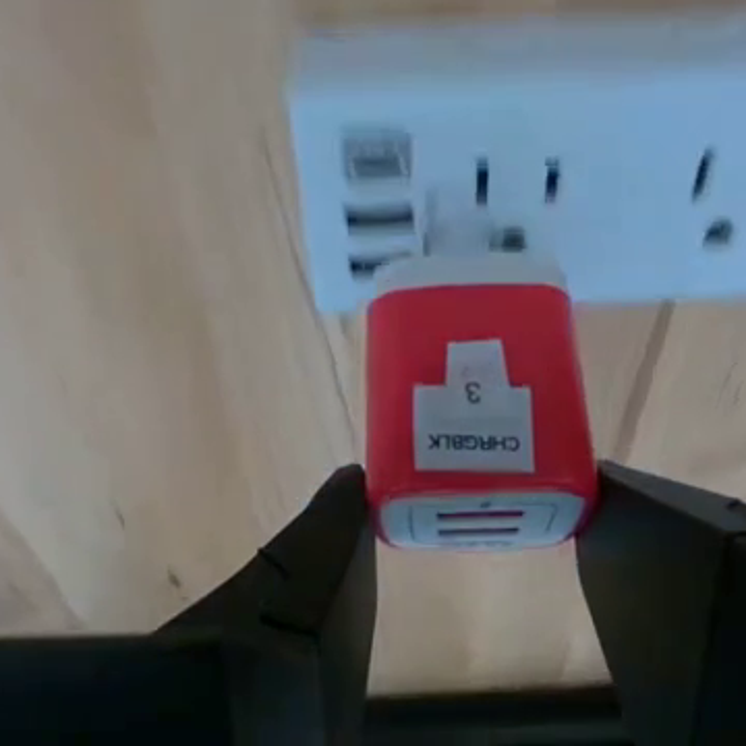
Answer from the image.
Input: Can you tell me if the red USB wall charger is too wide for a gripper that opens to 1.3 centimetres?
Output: Yes.
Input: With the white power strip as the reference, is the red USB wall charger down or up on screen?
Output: Down.
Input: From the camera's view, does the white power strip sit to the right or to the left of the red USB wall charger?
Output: Right.
